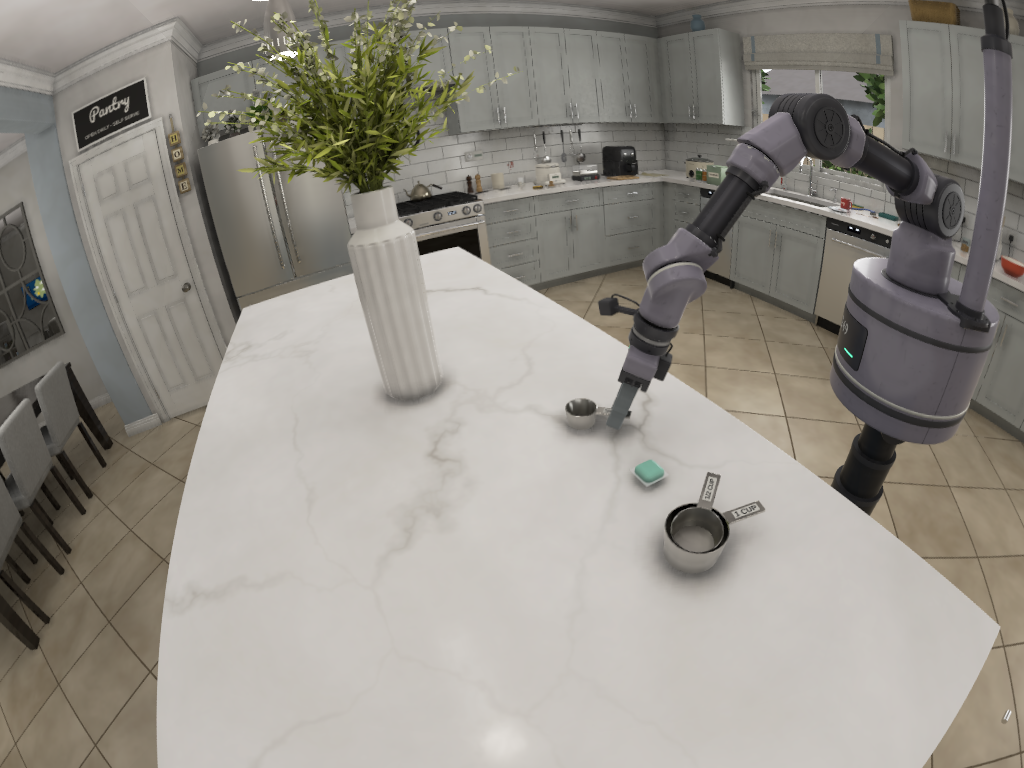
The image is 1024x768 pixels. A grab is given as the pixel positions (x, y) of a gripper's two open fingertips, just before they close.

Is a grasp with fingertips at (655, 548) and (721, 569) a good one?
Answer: Yes

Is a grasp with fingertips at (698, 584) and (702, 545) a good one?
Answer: Yes

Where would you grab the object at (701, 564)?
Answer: [[655, 554], [720, 570]]

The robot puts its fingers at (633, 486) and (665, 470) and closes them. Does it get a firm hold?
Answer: Yes

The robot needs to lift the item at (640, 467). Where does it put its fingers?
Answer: [[629, 472], [663, 485]]

